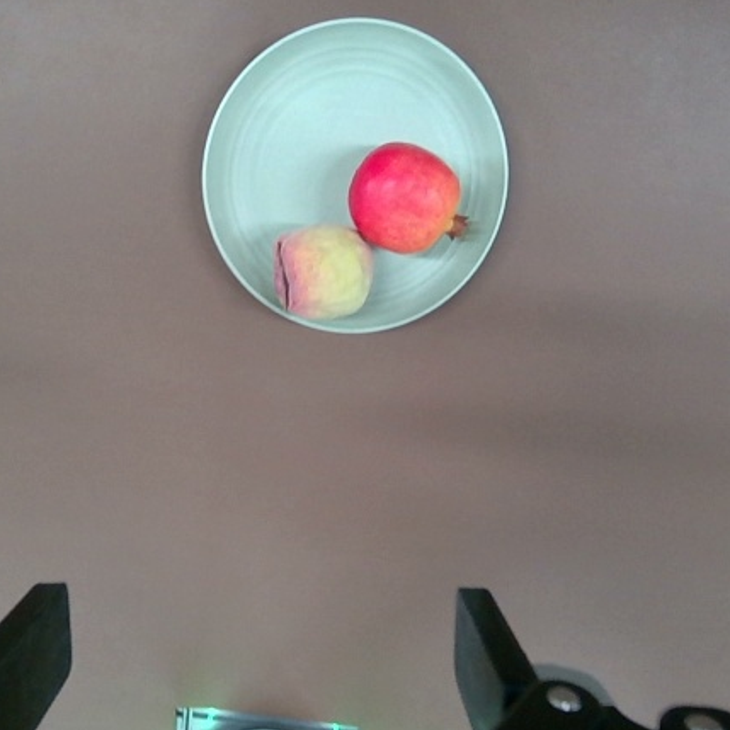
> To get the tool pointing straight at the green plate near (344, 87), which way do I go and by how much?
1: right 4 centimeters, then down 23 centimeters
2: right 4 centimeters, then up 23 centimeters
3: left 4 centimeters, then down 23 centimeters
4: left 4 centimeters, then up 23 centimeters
2
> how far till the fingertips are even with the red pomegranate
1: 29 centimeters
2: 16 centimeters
1
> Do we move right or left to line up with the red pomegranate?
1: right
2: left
1
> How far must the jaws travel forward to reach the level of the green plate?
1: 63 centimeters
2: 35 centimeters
2
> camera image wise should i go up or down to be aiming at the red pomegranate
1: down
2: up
2
